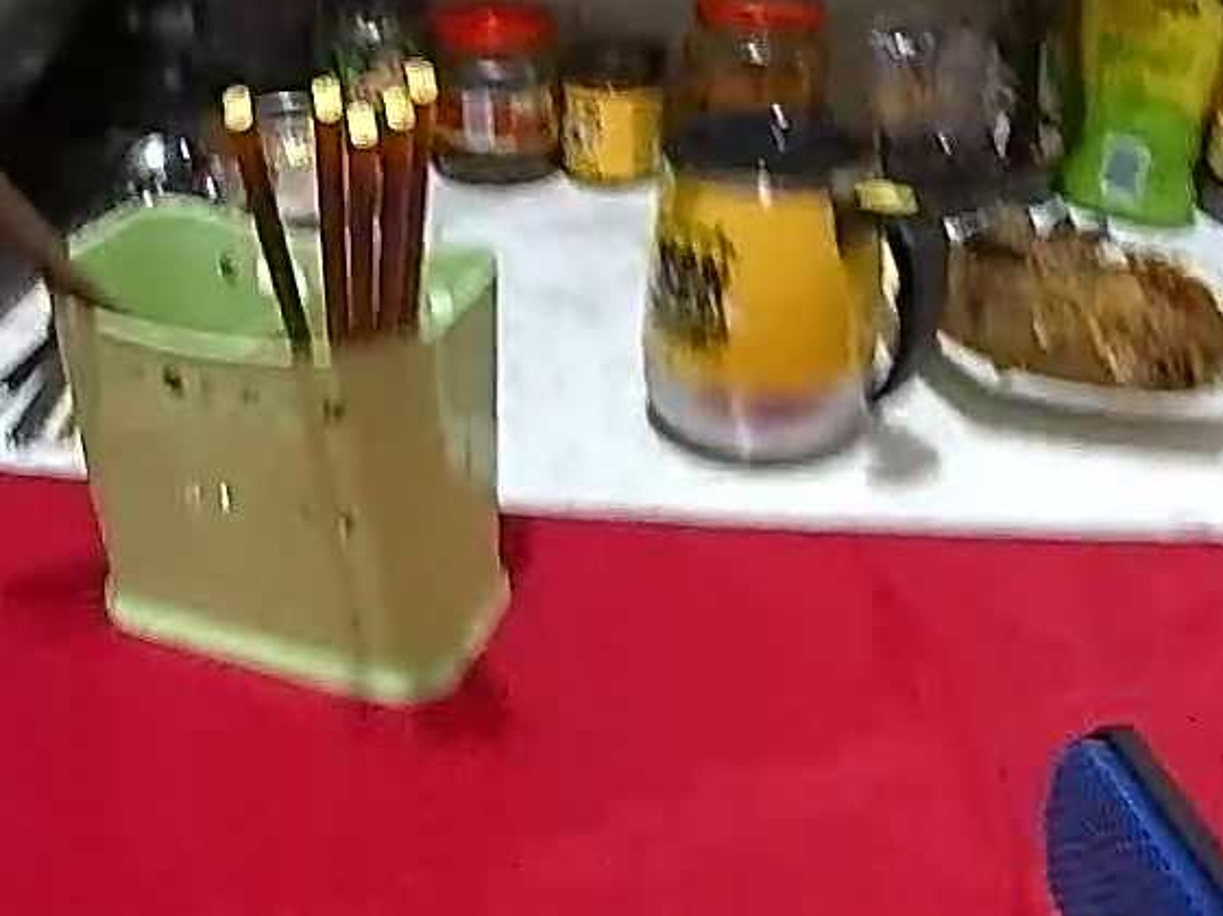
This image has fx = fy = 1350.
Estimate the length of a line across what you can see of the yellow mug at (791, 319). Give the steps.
Physical span ≈ 14.7 cm
Edges: (776, 460), (815, 115)
Span in the image = √((815 - 776)² + (460 - 115)²) = 347 px
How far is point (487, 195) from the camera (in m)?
0.866
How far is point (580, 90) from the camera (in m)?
0.856
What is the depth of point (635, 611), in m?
0.486
